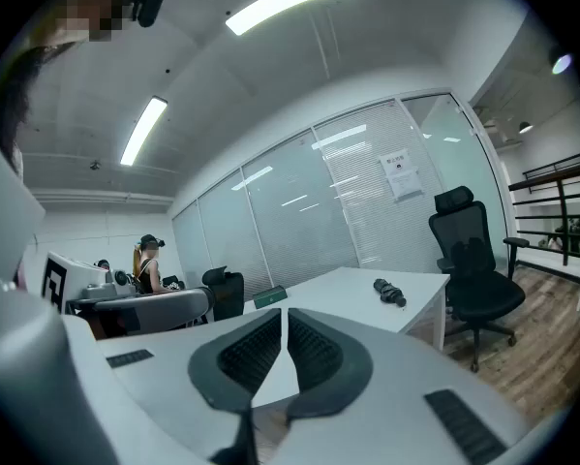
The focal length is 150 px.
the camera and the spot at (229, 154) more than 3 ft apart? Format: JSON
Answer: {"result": true}
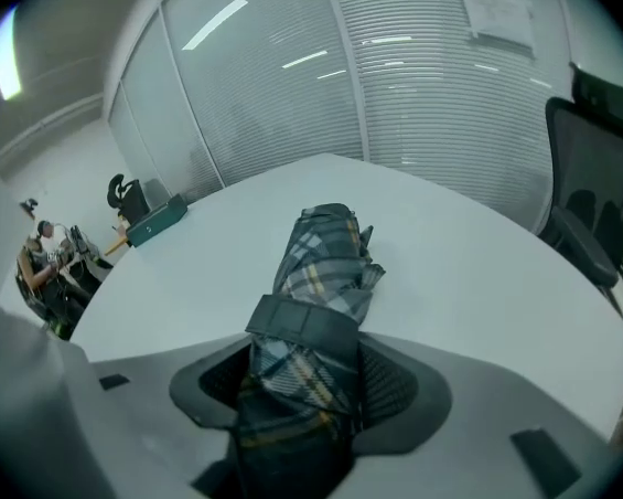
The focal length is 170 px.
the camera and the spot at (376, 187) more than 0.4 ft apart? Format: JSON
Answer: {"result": true}
